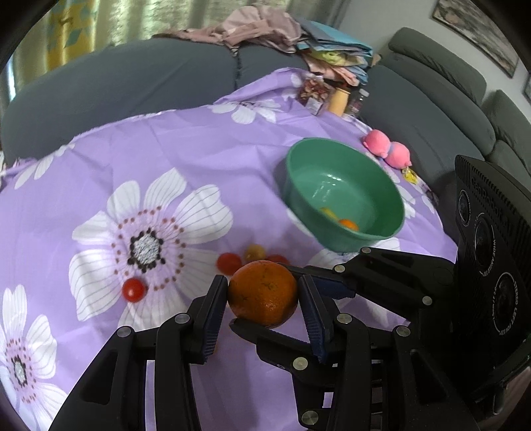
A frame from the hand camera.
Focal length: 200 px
The orange at x=262, y=289 less wide than 64 millimeters? Return JSON. Answer: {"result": true}
